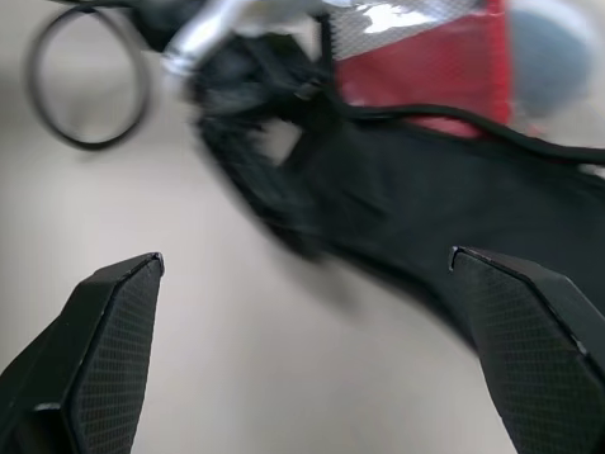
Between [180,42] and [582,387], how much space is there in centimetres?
21.9

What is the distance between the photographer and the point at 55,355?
6.3 centimetres

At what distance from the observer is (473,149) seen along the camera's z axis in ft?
1.024

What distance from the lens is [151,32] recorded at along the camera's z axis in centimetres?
25.0

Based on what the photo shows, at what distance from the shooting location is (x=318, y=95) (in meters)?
0.251

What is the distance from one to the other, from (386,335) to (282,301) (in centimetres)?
5.4

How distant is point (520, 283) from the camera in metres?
0.083

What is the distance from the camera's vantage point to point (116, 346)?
7.3 centimetres

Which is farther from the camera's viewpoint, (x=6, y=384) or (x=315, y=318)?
(x=315, y=318)

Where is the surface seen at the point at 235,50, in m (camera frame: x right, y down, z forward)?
(-0.032, -0.083, 0.232)

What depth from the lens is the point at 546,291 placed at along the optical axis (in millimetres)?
80

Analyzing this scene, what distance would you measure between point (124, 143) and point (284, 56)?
108 millimetres

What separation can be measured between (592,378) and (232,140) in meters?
0.190

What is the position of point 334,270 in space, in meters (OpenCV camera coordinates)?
(0.016, 0.023, 0.261)

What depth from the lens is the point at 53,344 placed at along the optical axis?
65mm

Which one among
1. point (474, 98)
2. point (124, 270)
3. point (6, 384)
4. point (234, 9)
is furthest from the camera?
point (474, 98)

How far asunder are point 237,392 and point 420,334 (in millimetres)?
95

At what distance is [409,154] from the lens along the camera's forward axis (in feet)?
0.986

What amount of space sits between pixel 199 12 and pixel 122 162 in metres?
0.093

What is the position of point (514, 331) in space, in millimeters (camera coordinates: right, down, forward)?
(34, 17, 84)

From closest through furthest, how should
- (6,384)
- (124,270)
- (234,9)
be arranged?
(6,384) < (124,270) < (234,9)

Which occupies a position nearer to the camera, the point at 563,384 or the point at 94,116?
the point at 563,384
